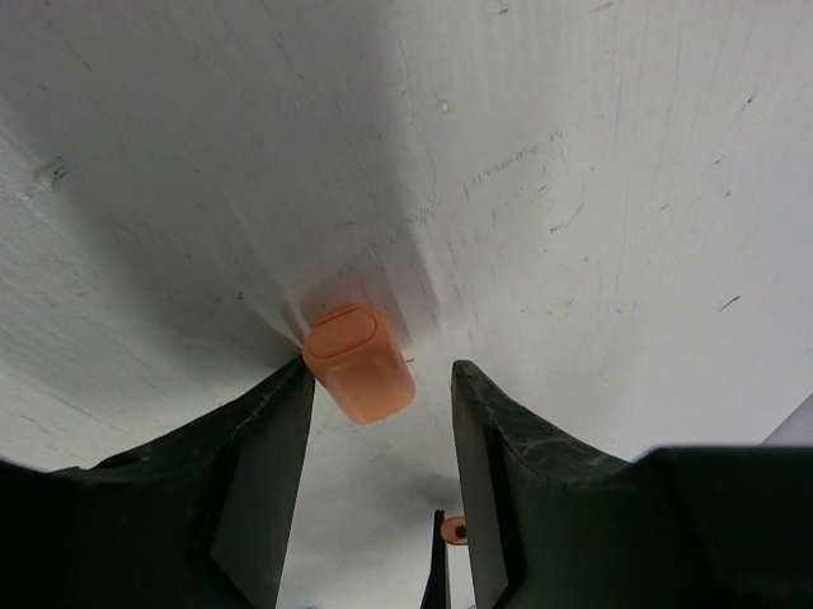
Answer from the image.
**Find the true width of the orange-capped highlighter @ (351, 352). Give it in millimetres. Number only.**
22

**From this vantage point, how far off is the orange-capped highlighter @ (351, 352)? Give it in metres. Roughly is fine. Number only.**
0.12

